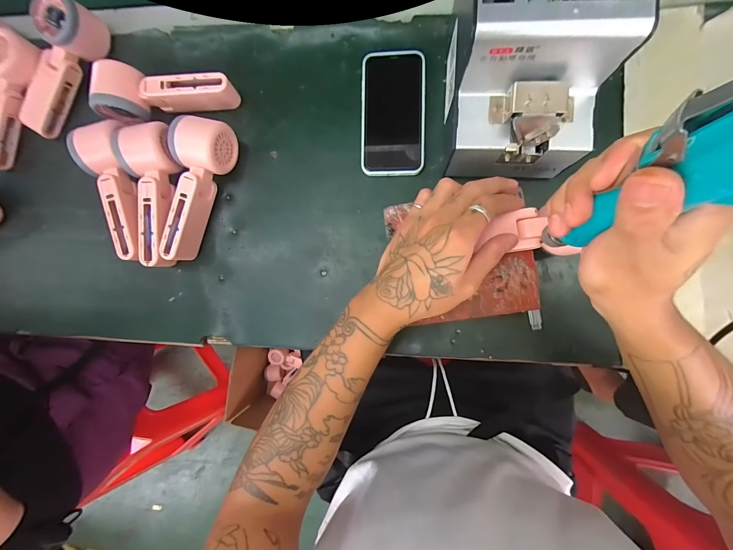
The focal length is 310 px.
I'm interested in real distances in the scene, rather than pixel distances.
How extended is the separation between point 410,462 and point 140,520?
51.05 inches

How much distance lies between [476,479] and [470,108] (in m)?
0.374

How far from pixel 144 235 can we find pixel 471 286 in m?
0.373

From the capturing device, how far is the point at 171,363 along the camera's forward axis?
1.061m

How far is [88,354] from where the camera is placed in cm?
58.3

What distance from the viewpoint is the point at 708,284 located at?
0.341 metres

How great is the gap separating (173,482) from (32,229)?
3.357 ft

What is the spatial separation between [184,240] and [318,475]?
0.983 feet

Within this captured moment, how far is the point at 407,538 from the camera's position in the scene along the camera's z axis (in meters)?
0.266

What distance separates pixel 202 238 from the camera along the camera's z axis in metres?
0.403

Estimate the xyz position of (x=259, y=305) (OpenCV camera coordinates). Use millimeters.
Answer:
(-132, 37, 386)

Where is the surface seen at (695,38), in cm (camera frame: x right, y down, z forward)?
(37.1, -26.7, 35.2)

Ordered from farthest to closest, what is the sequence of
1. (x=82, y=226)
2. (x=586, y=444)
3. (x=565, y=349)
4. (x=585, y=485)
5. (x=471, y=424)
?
(x=586, y=444) → (x=585, y=485) → (x=82, y=226) → (x=471, y=424) → (x=565, y=349)

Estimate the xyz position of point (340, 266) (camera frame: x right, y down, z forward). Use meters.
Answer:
(-0.033, -0.011, 0.388)

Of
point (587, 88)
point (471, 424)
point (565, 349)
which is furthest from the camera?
point (471, 424)

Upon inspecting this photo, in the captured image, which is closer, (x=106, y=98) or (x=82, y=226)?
(x=106, y=98)

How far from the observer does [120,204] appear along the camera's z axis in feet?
1.223

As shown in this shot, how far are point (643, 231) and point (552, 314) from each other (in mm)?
212

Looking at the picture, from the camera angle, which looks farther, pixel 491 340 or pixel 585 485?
pixel 585 485

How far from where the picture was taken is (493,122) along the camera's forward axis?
29.1cm

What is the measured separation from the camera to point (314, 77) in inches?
15.71

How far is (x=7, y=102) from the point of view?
39.7cm

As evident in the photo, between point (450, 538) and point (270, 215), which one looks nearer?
point (450, 538)
